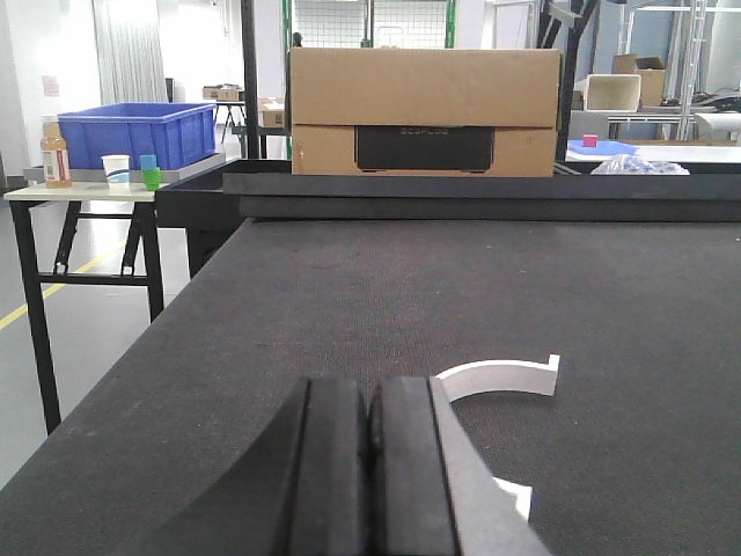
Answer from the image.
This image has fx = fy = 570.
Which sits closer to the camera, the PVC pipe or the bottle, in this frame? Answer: the PVC pipe
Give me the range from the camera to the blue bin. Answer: about 1.58 m
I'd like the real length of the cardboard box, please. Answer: about 0.47 m
